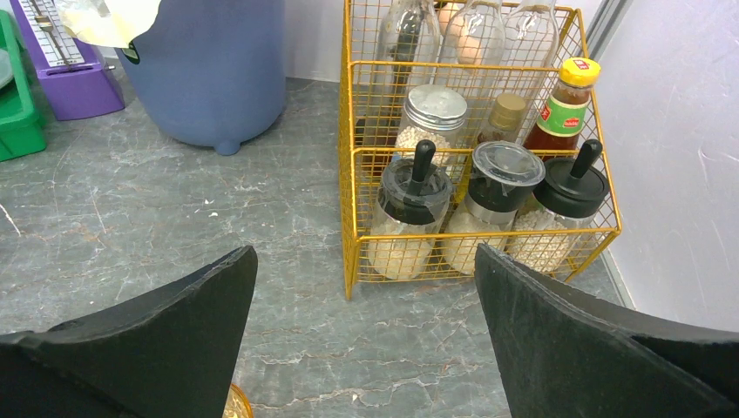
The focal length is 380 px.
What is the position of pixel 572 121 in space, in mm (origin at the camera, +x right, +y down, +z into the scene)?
(197, -85, 359)

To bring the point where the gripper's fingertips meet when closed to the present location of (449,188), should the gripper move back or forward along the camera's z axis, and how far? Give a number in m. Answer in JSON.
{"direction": "forward", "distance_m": 0.179}

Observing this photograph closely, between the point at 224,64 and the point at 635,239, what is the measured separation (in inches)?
22.57

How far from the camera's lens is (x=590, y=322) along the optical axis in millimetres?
74

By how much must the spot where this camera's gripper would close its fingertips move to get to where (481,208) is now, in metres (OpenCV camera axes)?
(0.106, -0.018, 0.196)

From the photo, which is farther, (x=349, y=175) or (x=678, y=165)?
(x=678, y=165)

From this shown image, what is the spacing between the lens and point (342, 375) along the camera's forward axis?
1.172ft

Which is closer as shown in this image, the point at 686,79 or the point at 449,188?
the point at 449,188

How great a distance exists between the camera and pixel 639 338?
60 mm

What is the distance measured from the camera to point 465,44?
37.4cm

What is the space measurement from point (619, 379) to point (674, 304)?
0.489 m

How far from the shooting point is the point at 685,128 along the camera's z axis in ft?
1.443

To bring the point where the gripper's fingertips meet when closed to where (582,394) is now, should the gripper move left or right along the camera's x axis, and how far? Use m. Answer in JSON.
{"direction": "right", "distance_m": 0.045}

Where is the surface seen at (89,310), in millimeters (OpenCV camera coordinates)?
(-282, 102, 377)

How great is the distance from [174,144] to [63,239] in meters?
0.192

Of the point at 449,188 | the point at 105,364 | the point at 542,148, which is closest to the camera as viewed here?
the point at 105,364

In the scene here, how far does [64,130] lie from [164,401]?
64.3 centimetres

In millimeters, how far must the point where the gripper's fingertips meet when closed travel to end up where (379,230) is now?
206

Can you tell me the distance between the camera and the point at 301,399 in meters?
0.340

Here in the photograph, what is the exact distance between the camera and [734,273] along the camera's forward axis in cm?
36.8

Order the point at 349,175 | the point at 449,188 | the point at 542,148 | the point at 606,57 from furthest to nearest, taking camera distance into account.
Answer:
the point at 606,57 > the point at 542,148 > the point at 349,175 > the point at 449,188

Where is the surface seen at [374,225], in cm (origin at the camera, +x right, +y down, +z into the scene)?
(0.6, 1.5, 36.5)

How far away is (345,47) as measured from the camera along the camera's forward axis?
14.85 inches

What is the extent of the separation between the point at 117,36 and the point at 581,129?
46.3 centimetres

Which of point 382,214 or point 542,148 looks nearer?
point 382,214

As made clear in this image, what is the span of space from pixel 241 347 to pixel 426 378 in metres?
0.182

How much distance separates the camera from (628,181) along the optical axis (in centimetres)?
52.3
